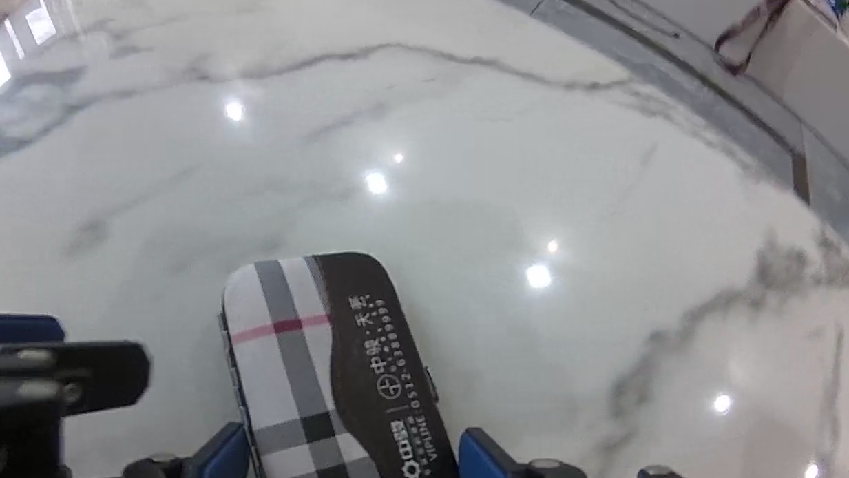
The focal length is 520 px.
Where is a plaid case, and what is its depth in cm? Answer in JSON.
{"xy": [337, 403], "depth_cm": 13.6}
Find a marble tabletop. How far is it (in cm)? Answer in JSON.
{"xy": [433, 142], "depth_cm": 22.7}
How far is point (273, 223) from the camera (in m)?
0.203
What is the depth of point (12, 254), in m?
0.189
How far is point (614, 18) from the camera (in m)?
0.998
